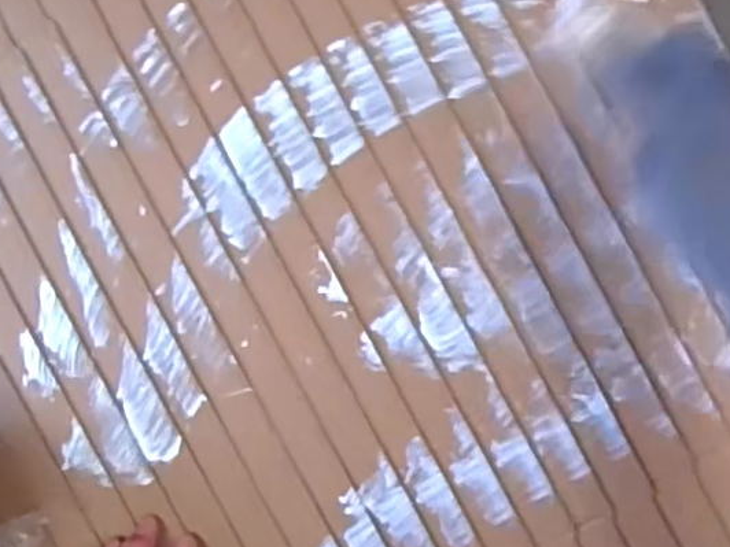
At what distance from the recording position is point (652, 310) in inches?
20.02

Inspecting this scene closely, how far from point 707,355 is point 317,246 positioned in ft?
0.771

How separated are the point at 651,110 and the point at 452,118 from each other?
0.130 meters

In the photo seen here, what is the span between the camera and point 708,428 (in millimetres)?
509

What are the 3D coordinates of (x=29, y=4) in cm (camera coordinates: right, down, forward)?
(-20.1, -15.9, 51.2)

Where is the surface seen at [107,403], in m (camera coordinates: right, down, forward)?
(-0.158, 0.080, 0.506)

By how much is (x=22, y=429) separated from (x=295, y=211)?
0.715ft

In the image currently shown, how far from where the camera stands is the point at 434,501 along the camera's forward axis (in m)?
0.508

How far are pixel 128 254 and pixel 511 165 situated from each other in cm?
23.2

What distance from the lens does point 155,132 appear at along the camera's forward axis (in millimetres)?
507

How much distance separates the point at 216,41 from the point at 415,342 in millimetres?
211

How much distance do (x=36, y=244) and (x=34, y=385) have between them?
3.42 inches

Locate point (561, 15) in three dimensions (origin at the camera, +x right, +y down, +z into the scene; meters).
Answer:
(0.109, -0.144, 0.508)

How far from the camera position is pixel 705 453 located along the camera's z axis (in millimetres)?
510

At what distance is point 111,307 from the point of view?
0.508 meters

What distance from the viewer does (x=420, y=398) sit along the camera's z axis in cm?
50.6

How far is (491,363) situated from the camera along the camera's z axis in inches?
19.94

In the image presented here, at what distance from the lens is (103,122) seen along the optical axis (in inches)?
19.99
